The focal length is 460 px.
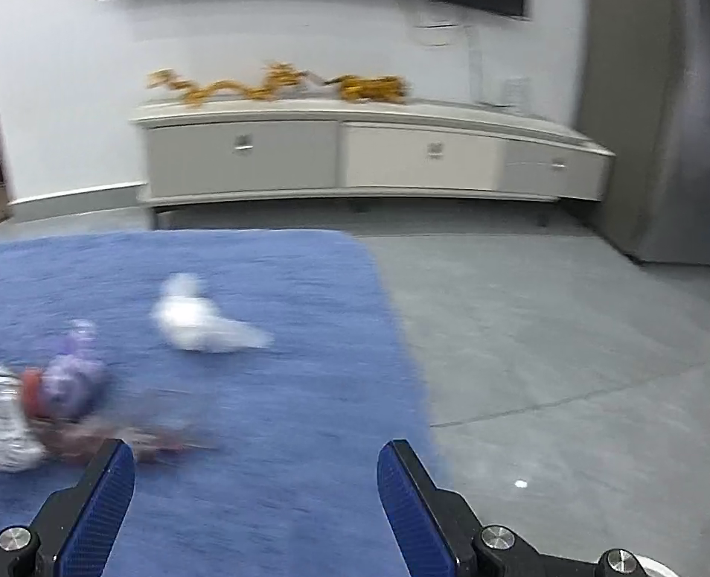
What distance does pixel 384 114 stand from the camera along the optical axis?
140.5 cm

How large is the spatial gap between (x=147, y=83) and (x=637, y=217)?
1.947 m

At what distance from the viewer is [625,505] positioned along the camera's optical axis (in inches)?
28.86

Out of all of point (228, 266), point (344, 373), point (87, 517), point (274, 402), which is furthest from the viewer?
point (228, 266)

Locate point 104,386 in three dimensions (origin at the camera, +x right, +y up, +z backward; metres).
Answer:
(-0.153, -0.060, -0.247)

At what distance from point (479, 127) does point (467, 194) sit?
0.842ft

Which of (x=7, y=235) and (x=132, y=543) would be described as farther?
(x=7, y=235)

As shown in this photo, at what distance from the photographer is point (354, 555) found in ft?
0.605

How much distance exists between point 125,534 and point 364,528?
0.378ft

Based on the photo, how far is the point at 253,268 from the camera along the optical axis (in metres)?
0.378

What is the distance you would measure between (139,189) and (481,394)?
137.2 cm

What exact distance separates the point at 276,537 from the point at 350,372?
122mm

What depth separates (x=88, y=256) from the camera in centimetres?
37.5

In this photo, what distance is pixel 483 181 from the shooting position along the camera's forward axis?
1.637 meters

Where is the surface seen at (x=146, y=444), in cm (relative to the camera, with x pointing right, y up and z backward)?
(-10.3, -7.9, -20.3)

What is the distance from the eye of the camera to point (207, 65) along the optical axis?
1.403m

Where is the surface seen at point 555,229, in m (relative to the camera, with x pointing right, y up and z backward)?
(0.872, 0.261, -1.827)

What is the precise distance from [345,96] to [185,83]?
534 millimetres

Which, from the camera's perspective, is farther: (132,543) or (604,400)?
(604,400)

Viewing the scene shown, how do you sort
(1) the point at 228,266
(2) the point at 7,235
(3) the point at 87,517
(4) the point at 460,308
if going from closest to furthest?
(3) the point at 87,517, (1) the point at 228,266, (4) the point at 460,308, (2) the point at 7,235

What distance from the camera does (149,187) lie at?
1.296 metres

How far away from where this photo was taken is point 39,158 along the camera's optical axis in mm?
1370

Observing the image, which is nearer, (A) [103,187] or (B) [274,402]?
(B) [274,402]
